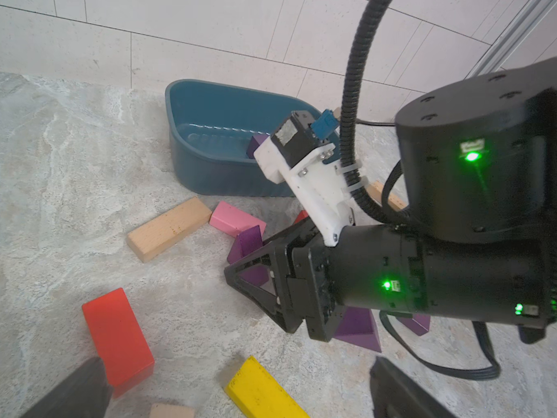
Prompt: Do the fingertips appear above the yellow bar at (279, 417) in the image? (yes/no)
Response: Yes.

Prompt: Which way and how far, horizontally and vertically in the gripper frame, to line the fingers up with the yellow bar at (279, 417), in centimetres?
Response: Right by 2.6 cm, down by 13.5 cm.

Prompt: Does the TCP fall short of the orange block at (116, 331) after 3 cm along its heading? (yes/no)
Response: Yes.

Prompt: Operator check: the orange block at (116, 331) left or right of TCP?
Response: Left.

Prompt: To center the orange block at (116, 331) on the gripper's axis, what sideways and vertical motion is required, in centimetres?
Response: Left by 9.2 cm, down by 8.0 cm.

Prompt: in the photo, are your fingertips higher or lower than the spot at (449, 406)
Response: Higher.

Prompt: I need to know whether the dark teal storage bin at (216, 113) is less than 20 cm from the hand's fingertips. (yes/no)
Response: No.

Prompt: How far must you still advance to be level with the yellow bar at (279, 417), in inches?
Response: 2.0 in.

